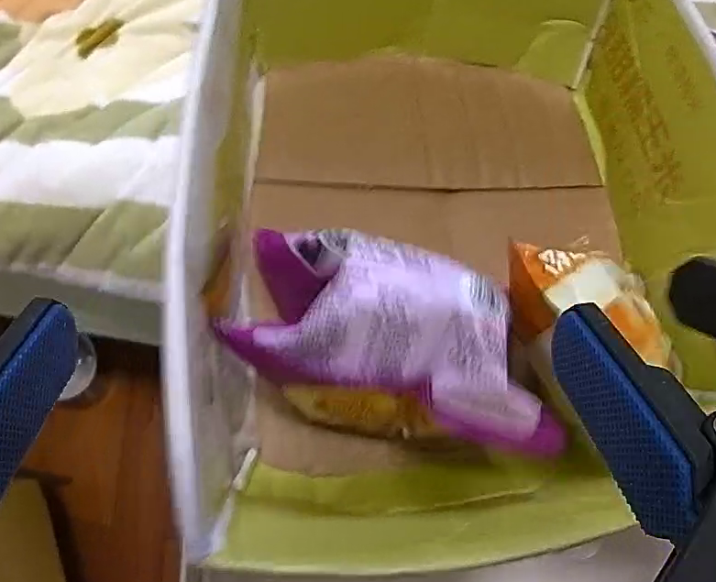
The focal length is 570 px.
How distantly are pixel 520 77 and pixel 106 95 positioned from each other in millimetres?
416

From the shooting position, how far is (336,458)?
0.826 feet

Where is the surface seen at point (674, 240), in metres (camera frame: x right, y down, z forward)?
(0.172, -0.018, 0.274)

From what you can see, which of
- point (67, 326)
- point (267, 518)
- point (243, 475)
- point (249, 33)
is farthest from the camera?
point (249, 33)

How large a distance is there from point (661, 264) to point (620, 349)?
232 mm

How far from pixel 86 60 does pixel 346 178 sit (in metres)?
0.421

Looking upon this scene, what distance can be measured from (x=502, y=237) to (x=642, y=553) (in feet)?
0.661

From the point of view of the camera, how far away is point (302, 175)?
30.8cm

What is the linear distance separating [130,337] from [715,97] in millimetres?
621

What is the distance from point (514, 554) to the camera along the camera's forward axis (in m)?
0.146

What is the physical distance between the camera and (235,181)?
0.841 ft

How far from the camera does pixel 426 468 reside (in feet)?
0.818

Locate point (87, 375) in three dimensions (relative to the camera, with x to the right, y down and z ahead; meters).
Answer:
(-0.435, 0.159, 0.854)

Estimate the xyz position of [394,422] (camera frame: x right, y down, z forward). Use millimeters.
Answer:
(16, 59, 246)

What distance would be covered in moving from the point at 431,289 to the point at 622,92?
0.705 feet

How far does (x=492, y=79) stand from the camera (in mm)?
350

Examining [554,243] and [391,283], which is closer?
[391,283]

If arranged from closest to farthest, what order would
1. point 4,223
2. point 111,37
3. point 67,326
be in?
point 67,326, point 4,223, point 111,37

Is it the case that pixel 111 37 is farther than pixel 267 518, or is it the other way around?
pixel 111 37

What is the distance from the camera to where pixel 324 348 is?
19.0 centimetres

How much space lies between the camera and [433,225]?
0.312 m

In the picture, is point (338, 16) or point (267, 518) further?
point (338, 16)

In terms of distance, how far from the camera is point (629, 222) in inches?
12.32
